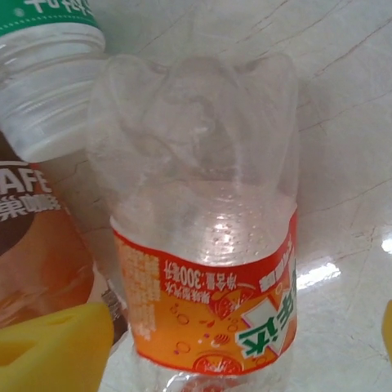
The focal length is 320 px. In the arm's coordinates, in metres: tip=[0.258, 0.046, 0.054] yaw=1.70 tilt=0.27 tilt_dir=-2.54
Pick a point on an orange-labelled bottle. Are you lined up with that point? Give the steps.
Orange-labelled bottle: pixel (208, 278)
Going straight down, the gripper lands at: (246, 318)
Error right in the image ≈ -0.007 m
Error up in the image ≈ 0.018 m
Image right, in the arm's axes = (cos(yaw), sin(yaw)) = (cos(1.70), sin(1.70)) = (-0.129, 0.992)
Image up, in the arm's axes = (-sin(yaw), cos(yaw)) = (-0.992, -0.129)
Move = error right × image right + error up × image up = -0.007 × (-0.129, 0.992) + 0.018 × (-0.992, -0.129) = (-0.017, -0.009) m
New position = tip + move = (0.258, 0.046) + (-0.017, -0.009) = (0.241, 0.037) m
Length of the move = √((-0.017)² + (-0.009)²) = 0.019 m
Lined up (within 0.02 m)? 0.019 < 0.02, so yes
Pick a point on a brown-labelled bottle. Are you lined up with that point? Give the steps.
Brown-labelled bottle: pixel (24, 237)
Going straight down, the gripper lands at: (246, 318)
Error right in the image ≈ -0.070 m
Error up in the image ≈ 0.021 m
Image right, in the arm's axes = (cos(yaw), sin(yaw)) = (cos(1.70), sin(1.70)) = (-0.129, 0.992)
Image up, in the arm's axes = (-sin(yaw), cos(yaw)) = (-0.992, -0.129)
Move = error right × image right + error up × image up = -0.070 × (-0.129, 0.992) + 0.021 × (-0.992, -0.129) = (-0.012, -0.072) m
New position = tip + move = (0.258, 0.046) + (-0.012, -0.072) = (0.246, -0.026) m
Length of the move = √((-0.012)² + (-0.072)²) = 0.073 m
Lined up (within 0.02 m)? 0.073 ≥ 0.02, so no
